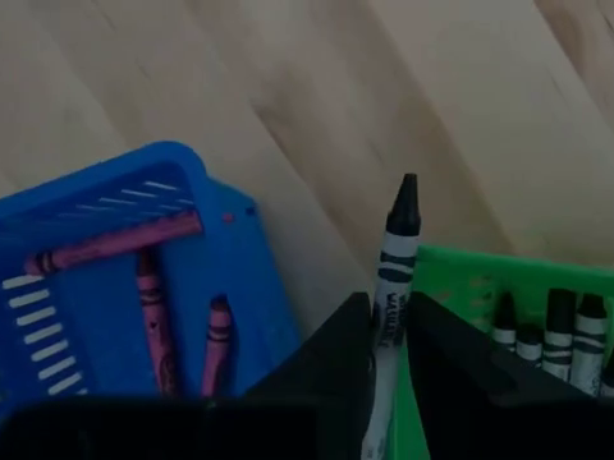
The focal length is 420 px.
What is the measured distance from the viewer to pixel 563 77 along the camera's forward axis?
0.120 metres

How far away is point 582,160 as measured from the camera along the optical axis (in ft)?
0.404

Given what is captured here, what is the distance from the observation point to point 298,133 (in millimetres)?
143

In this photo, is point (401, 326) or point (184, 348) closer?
point (401, 326)

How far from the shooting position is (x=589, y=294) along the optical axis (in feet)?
0.400

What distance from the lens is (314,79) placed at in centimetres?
13.8

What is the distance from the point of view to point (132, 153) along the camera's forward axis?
94 mm

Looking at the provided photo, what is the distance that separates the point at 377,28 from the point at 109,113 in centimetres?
10.0

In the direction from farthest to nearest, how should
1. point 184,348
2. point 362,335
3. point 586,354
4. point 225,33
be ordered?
point 184,348 > point 225,33 > point 586,354 > point 362,335

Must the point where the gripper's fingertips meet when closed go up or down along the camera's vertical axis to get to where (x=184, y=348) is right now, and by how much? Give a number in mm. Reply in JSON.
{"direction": "down", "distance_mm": 27}

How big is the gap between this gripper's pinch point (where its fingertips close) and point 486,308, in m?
0.048

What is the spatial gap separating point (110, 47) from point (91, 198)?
76mm

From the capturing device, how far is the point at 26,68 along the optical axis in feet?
0.533

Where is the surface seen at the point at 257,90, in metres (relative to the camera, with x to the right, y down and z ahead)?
(-0.016, -0.047, 0.144)

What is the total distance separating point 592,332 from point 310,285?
9.5 centimetres

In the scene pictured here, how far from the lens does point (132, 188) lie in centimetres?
10.6

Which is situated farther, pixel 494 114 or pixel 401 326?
pixel 494 114

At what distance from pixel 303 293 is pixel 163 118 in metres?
0.080

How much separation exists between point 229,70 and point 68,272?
0.101m

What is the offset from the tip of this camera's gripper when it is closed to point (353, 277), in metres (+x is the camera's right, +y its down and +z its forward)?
(-0.005, -0.002, 0.041)

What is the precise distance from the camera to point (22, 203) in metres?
0.100

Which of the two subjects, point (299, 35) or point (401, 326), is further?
point (299, 35)

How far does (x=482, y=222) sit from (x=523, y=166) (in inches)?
0.87

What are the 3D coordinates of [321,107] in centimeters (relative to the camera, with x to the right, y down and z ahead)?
(0.5, -4.1, 14.0)

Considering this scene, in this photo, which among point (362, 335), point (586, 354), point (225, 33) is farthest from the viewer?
point (225, 33)

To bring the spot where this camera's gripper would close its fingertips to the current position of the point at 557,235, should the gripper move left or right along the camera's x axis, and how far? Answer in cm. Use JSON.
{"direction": "right", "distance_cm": 6.0}

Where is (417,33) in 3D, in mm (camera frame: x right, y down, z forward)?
(35, -62, 128)
